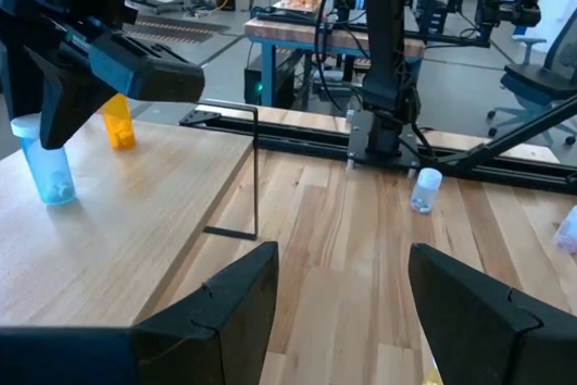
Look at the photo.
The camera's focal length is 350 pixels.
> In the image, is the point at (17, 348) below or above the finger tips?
The point at (17, 348) appears below the finger tips in the image.
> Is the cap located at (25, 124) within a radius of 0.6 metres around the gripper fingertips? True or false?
true
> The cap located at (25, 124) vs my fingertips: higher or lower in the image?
In the image, the cap located at (25, 124) appears higher than the fingertips.
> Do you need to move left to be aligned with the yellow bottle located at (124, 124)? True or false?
true
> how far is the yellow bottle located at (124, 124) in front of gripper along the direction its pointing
That'd be 23.3 centimetres.
